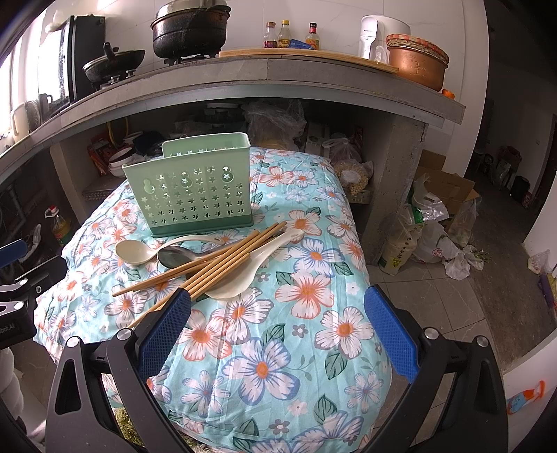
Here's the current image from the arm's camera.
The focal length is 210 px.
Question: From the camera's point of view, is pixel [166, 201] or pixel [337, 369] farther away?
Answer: The more distant is pixel [166, 201].

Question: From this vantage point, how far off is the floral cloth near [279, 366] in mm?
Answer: Around 188 millimeters.

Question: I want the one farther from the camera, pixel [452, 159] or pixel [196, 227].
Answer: I think pixel [452, 159].

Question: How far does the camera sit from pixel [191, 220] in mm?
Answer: Depth: 334 millimeters.

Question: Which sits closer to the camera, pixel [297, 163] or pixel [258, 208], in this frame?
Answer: The nearer one is pixel [258, 208].

